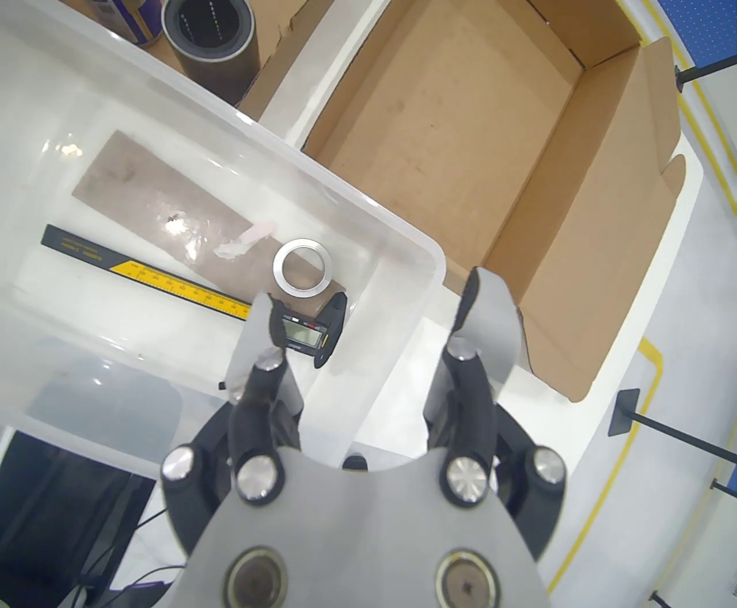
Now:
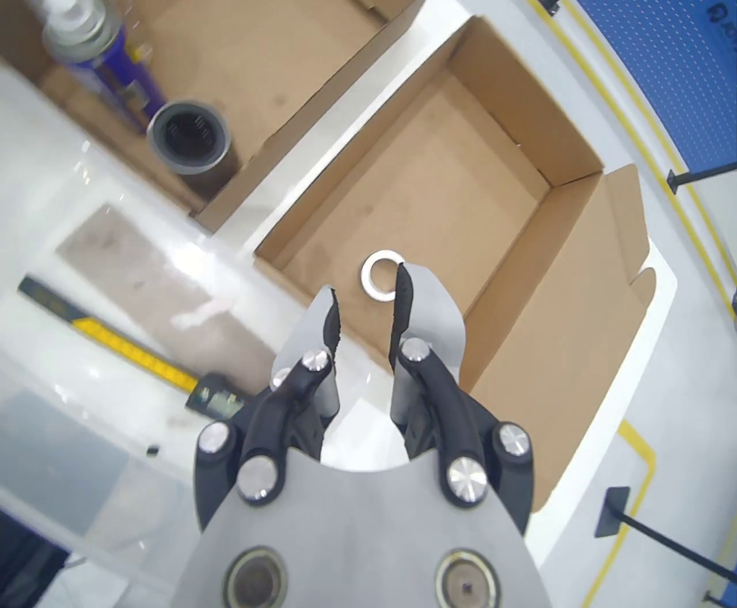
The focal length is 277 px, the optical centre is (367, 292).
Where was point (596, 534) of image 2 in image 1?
[610, 433]
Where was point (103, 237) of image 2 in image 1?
[123, 170]
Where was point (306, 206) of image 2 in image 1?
[339, 102]
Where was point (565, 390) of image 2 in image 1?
[605, 283]
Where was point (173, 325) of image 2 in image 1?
[218, 257]
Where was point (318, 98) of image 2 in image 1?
out of view
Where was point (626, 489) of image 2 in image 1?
[636, 391]
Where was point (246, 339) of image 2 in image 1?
[295, 263]
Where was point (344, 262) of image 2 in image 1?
[382, 170]
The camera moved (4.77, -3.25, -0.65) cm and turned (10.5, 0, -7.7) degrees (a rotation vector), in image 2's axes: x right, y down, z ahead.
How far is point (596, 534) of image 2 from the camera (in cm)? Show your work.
In image 1: (610, 433)
Lens distortion: too large to triangulate
Depth ~ 141.5 cm
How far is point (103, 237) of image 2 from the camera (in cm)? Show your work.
In image 1: (123, 170)
Lens distortion: too large to triangulate
Depth ~ 21.5 cm
